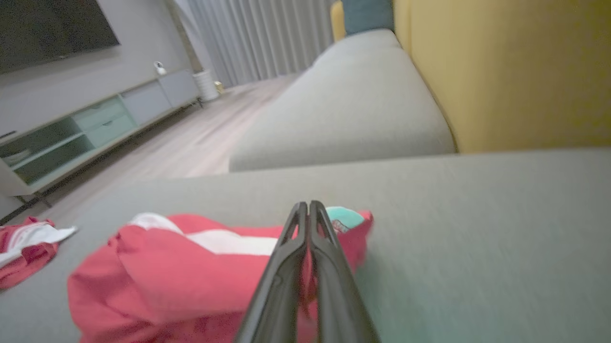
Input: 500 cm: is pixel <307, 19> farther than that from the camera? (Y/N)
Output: N
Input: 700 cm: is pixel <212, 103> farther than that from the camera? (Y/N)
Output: N
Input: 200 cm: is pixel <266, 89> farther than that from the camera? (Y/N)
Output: Y
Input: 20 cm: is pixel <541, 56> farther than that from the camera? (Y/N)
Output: Y
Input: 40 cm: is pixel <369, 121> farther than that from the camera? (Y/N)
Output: Y
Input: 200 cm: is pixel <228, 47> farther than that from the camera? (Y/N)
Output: Y
